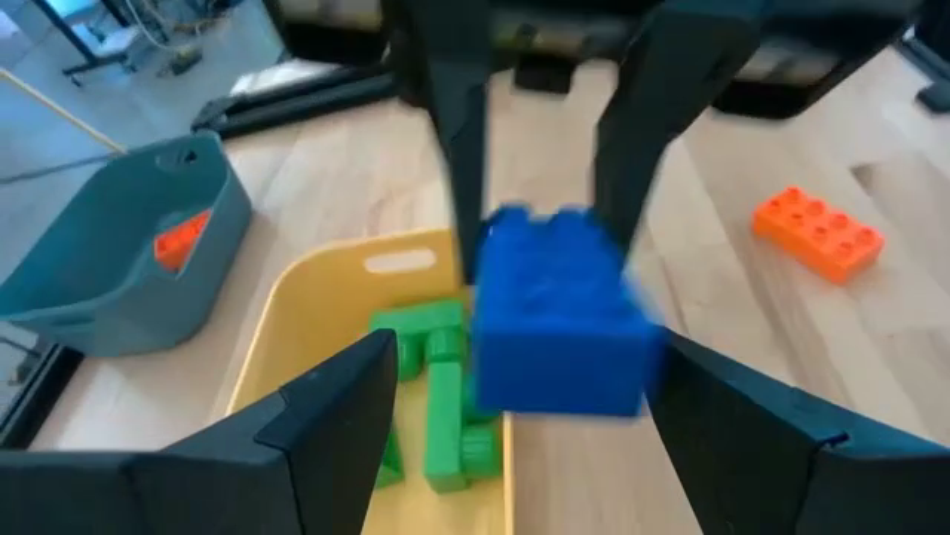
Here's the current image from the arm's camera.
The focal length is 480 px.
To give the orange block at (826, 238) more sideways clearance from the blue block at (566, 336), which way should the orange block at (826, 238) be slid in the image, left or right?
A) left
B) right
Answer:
B) right
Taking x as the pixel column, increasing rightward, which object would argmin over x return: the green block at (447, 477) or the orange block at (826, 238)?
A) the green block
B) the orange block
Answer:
A) the green block
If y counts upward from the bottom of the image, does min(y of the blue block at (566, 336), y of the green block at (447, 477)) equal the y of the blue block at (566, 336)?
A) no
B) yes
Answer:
A) no
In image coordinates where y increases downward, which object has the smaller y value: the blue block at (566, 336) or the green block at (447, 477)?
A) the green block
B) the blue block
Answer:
B) the blue block
